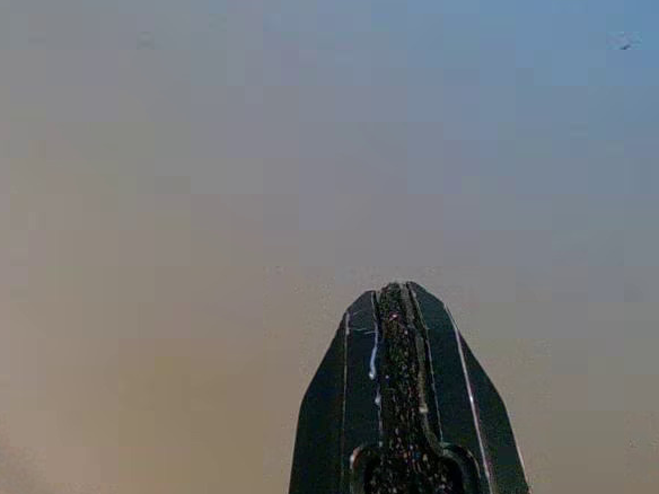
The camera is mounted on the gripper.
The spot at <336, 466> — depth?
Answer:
About 6.5 centimetres.
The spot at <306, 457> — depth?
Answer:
About 6.7 centimetres.
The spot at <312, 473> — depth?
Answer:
About 6.5 centimetres.
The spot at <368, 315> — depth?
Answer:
About 8.6 centimetres.
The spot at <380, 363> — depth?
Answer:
About 7.7 centimetres.
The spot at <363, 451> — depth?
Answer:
About 6.6 centimetres.
